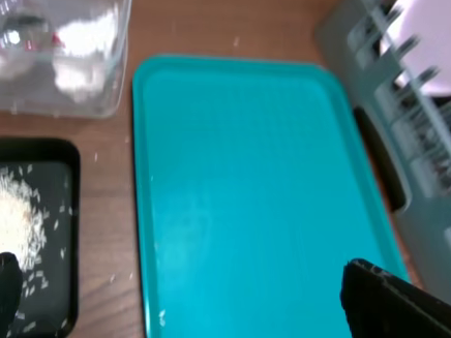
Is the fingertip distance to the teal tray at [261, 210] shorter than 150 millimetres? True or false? False.
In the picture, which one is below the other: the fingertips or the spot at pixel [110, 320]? The spot at pixel [110, 320].
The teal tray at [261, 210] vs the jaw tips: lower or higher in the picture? Higher.
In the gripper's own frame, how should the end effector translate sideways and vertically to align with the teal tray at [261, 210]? 91 millimetres right; 161 millimetres down.
